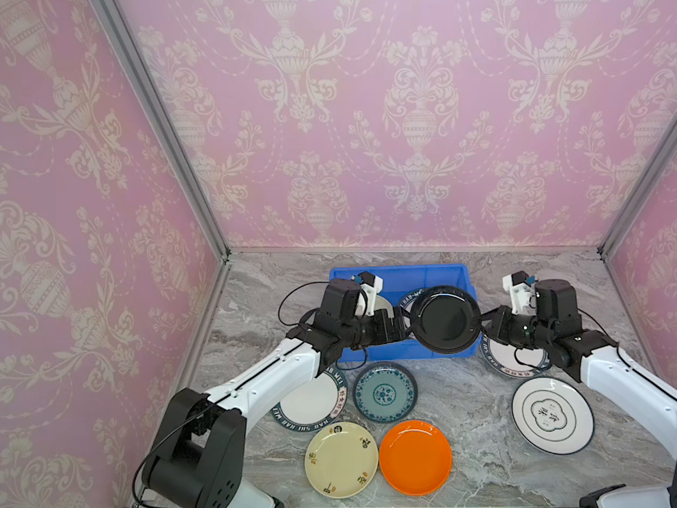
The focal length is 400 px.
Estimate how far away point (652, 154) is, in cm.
101.0
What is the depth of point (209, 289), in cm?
121.3
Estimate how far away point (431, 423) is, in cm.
89.2
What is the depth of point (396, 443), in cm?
85.2
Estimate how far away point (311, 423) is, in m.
0.885
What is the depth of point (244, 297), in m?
1.126
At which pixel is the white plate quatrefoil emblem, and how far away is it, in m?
(554, 414), 0.899 m
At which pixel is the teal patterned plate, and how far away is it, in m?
(384, 392), 0.938 m
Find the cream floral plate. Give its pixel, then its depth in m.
(341, 460), 0.841 m
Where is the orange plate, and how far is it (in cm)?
(415, 456), 83.0 cm
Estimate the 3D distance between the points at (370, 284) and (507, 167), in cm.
52.4
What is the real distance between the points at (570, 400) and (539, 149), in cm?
61.2
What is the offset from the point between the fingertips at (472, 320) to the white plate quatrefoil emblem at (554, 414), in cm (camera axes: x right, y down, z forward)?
19.2, 21.6, 4.6
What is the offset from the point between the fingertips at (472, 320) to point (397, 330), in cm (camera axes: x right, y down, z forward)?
-16.1, 1.1, -9.1
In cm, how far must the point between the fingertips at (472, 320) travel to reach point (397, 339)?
18.7
